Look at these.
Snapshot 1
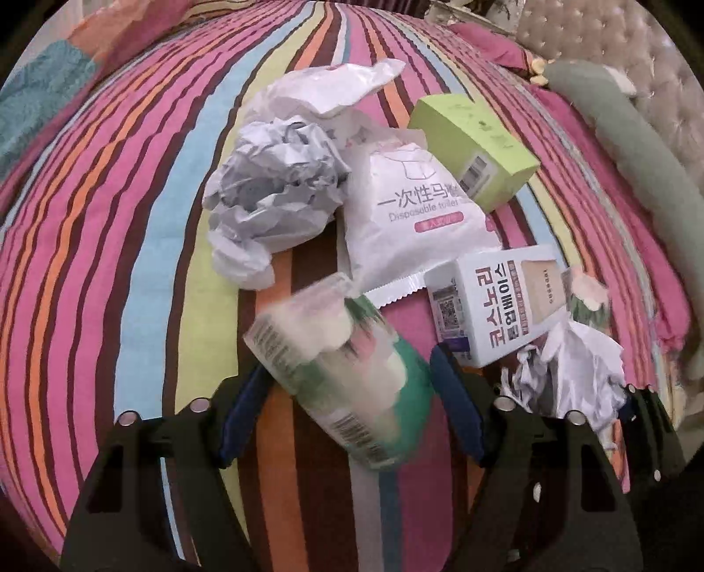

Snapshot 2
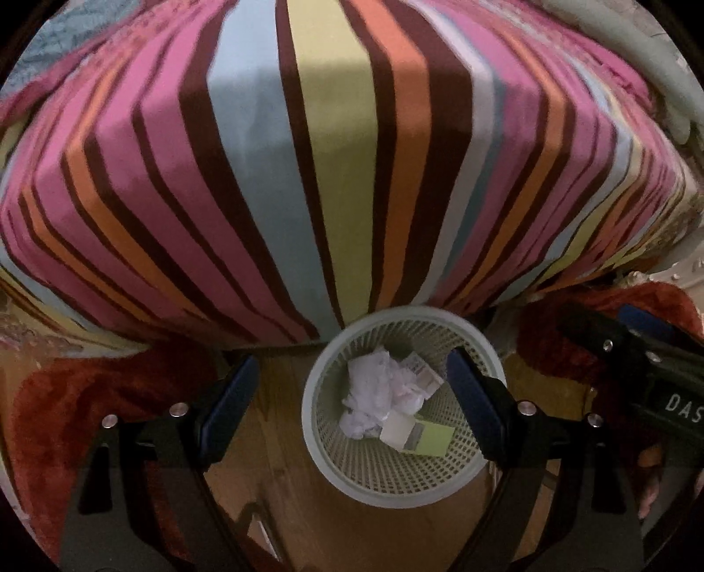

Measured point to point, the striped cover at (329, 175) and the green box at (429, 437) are 33.7 cm apart.
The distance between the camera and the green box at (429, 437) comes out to 31.1 cm.
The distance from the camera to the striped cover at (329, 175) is 12.4 cm.
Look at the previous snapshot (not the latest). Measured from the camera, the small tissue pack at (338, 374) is 8.3 cm away.
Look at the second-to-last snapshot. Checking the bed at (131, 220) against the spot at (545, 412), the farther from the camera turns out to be the bed at (131, 220).
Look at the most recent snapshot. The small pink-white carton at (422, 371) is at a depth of 43.1 cm.
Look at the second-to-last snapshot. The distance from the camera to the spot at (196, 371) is 10.4 cm.
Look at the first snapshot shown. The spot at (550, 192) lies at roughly 22.1 cm from the camera.
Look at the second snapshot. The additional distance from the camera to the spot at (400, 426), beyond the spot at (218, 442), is 25.4 cm.
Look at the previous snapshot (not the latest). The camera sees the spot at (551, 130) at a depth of 33.6 cm.
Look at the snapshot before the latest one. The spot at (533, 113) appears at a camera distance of 35.1 cm.
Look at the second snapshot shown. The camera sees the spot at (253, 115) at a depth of 9.1 cm.
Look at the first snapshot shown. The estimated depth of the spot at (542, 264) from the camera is 11.4 cm.
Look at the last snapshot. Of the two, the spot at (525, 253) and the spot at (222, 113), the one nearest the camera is the spot at (222, 113).
